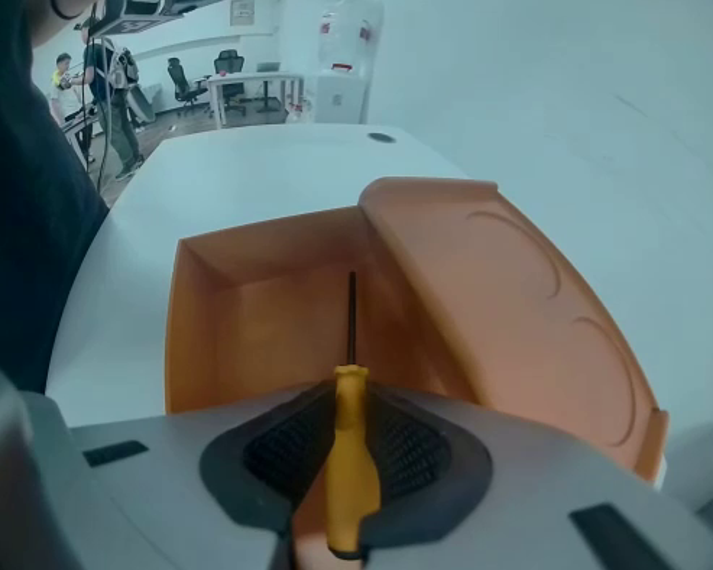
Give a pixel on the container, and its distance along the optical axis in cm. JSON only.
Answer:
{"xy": [252, 313], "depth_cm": 15.5}

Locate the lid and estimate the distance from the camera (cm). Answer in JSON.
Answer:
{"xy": [505, 301], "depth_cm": 11.0}

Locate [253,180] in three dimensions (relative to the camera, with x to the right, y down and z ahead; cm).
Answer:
(-15.0, -15.1, 27.9)

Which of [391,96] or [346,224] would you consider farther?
[391,96]

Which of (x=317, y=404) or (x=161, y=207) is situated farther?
(x=161, y=207)

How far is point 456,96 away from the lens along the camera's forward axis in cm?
55.3

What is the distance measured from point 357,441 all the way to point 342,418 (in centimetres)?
1.5

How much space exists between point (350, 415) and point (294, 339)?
0.070m

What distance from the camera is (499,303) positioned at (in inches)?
4.31

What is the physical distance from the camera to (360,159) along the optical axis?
36.0cm

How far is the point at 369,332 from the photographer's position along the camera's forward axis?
16.0 centimetres

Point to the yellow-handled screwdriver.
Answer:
(350,468)

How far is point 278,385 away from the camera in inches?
5.22

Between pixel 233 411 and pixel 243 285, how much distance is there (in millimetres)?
113

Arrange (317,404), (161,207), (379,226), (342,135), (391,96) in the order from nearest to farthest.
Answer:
(317,404) < (379,226) < (161,207) < (342,135) < (391,96)

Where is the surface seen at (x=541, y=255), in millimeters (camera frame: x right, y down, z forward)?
(142, -21, 137)

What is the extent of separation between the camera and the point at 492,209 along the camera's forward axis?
0.159 m

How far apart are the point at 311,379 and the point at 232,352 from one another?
0.193 ft

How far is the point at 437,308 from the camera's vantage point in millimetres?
104

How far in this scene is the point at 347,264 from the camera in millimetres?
185
